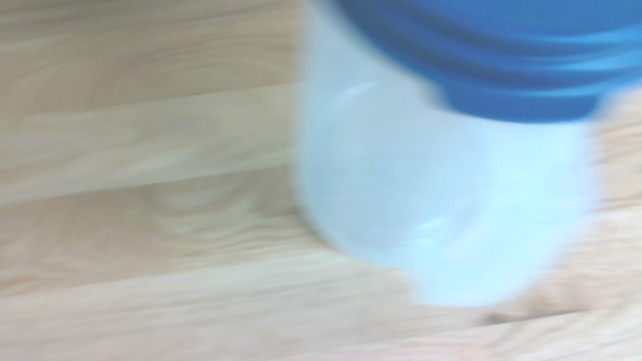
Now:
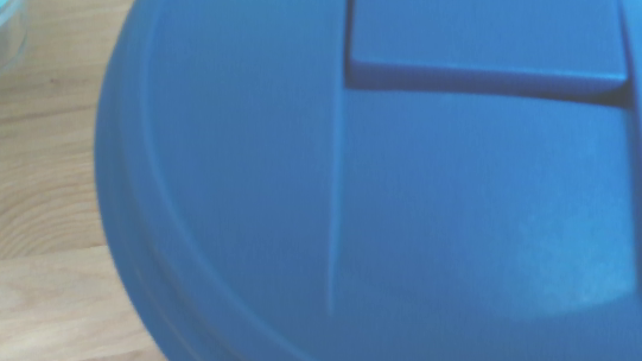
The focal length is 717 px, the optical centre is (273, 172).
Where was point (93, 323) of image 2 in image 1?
[196, 153]
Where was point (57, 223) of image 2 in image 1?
[164, 78]
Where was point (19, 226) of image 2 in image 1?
[134, 79]
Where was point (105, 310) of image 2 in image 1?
[205, 144]
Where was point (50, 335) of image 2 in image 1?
[162, 161]
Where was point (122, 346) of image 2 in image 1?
[220, 171]
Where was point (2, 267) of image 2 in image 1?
[122, 109]
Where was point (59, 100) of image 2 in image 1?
out of view
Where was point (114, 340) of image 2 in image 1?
[213, 166]
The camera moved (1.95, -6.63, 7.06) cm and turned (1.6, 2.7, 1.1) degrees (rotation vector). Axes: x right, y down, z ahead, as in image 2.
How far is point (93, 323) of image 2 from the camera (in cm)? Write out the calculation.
Same point in image 1: (196, 153)
Lens distortion: small
Corrected for the turn = (196, 153) rotated by (-1.6, -2.7, -1.1) degrees = (161, 175)
Disparity in y = 175 - 323 = -148 px
Pixels from centre = 175 - 172 = 3 px
Depth = (focal length * move down - pixels from centre * move ahead) / disparity = (717 * (-6.63) - 3 * 7.06) / (-148) = (-4753.71 - 21.18) / (-148) = -4774.89 / (-148) = 32.3 cm
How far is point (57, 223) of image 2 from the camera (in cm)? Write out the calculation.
Same point in image 1: (164, 78)
Lens distortion: small
Corrected for the turn = (164, 78) rotated by (-1.6, -2.7, -1.1) degrees = (128, 100)
Disparity in y = 100 - 223 = -123 px
Pixels from centre = 100 - 172 = -72 px
Depth = (focal length * move down - pixels from centre * move ahead) / disparity = (717 * (-6.63) - (-72) * 7.06) / (-123) = (-4753.71 - (-508.32)) / (-123) = -4245.39 / (-123) = 34.5 cm
